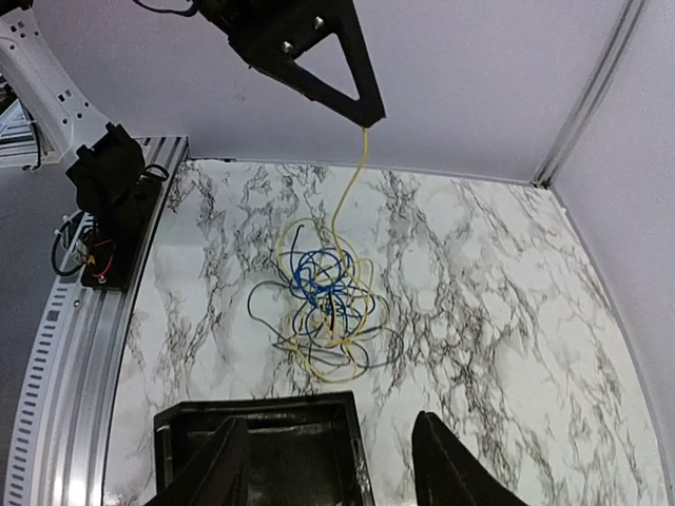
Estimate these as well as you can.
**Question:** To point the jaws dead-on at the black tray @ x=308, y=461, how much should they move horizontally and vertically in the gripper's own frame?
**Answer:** left by 2.0 cm, down by 22.5 cm

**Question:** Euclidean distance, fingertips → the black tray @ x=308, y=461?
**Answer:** 25.8 cm

